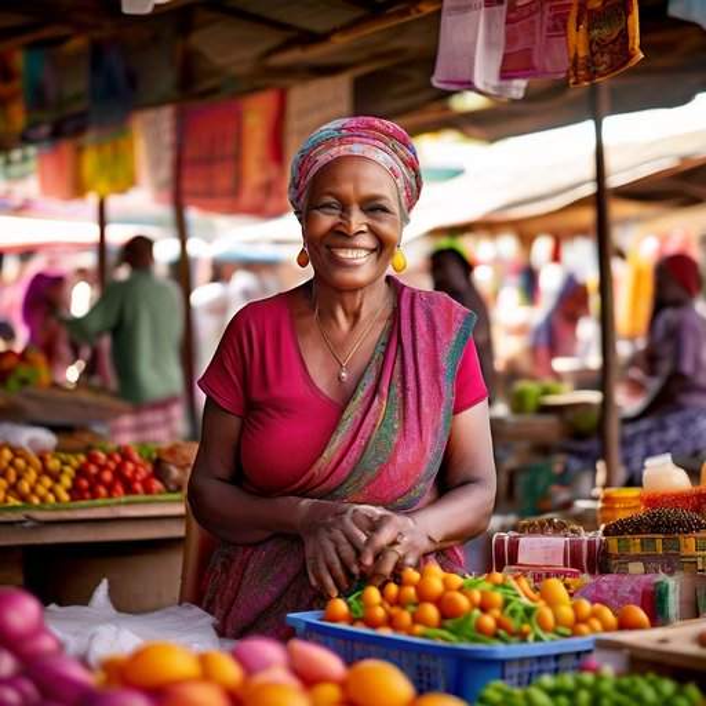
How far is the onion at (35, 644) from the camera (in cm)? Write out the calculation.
Edges: (20, 658), (56, 636)
Real span ≈ 5.9 cm
Span in the image = √((56 - 20)² + (658 - 636)²) = 42 px
Focal length ≈ 1350 px
Distance = focal length · real span / span in the image = 1350 · 5.9 / 42 = 189.6 cm
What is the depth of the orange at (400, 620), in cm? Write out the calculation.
Edges: (400, 608), (400, 632)
Real span ≈ 4.1 cm
Span in the image = 632 - 608 = 24 px
Distance = focal length · real span / span in the image = 1350 · 4.1 / 24 = 230.6 cm
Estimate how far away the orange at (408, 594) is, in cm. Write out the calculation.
Edges: (406, 585), (406, 605)
Real span ≈ 3.6 cm
Span in the image = 605 - 585 = 20 px
Distance = focal length · real span / span in the image = 1350 · 3.6 / 20 = 243.0 cm
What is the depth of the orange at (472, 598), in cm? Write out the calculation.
Edges: (461, 591), (480, 591)
Real span ≈ 3.2 cm
Span in the image = 480 - 461 = 19 px
Distance = focal length · real span / span in the image = 1350 · 3.2 / 19 = 227.4 cm
